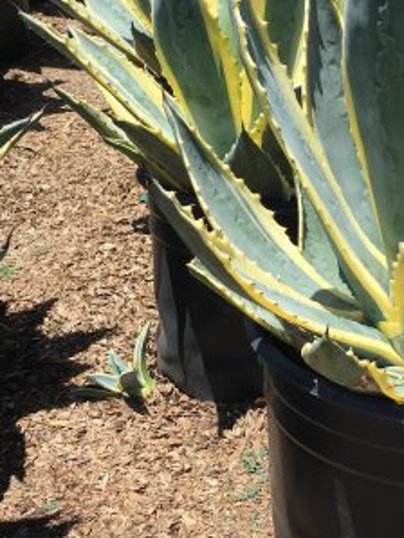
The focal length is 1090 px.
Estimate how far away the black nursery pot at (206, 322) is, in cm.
208.0
